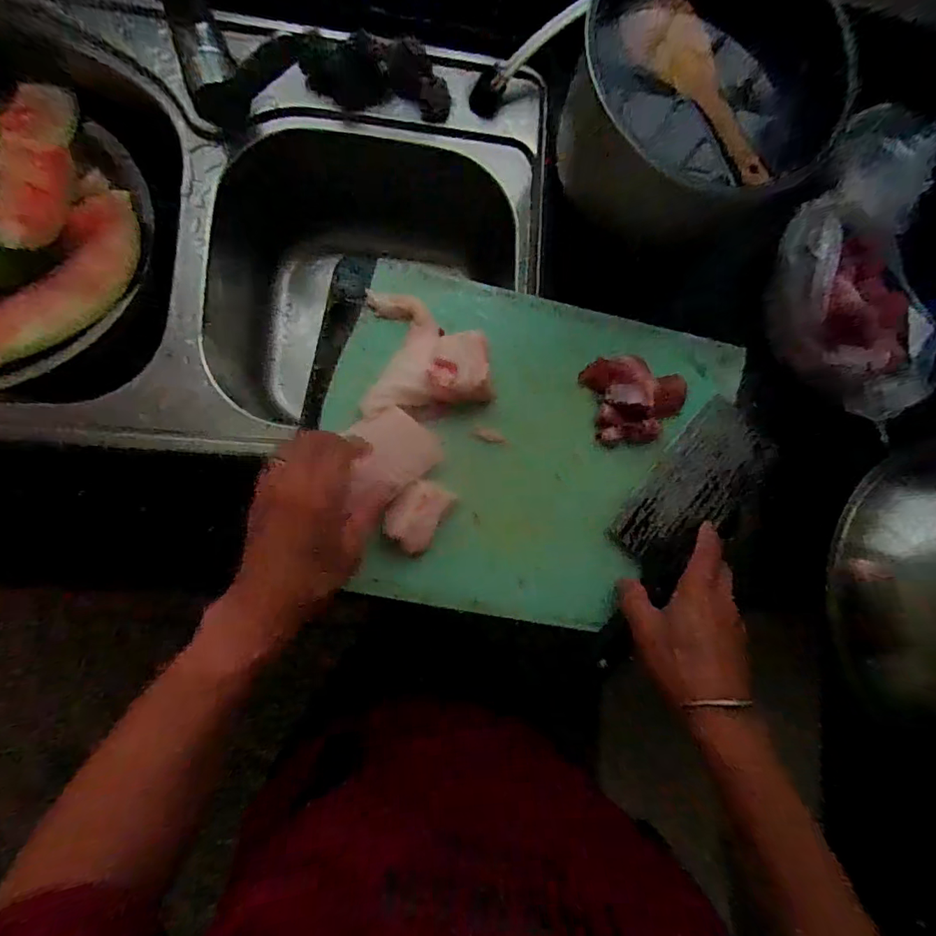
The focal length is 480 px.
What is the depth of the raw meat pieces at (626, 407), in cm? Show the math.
Endpoints: (578, 382), (686, 382)
Physical size ≈ 10.1 cm
Size in the image = 686 - 578 = 108 px
Distance = focal length × physical size / size in the image = 480 × 10.1 / 108 = 44.9 cm
